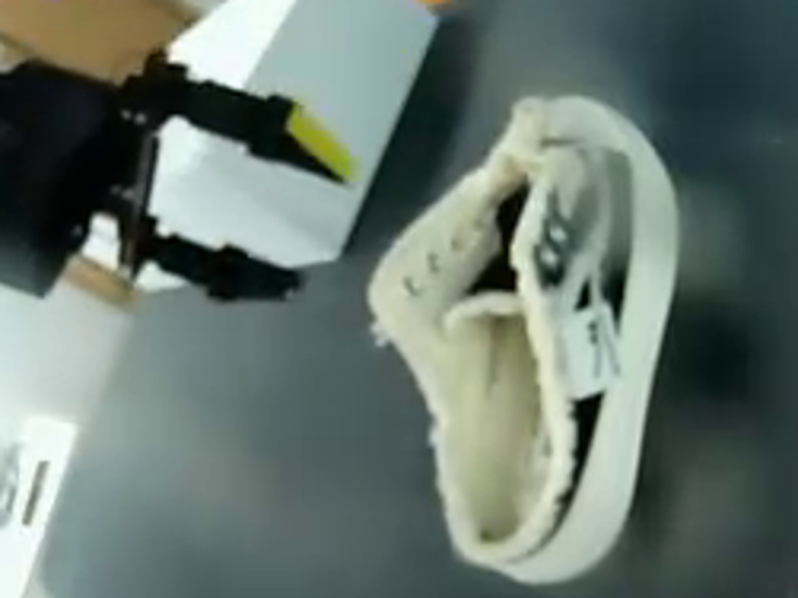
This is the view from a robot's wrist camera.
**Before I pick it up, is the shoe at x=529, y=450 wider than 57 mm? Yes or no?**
Yes

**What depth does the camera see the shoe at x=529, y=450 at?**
12.0 in

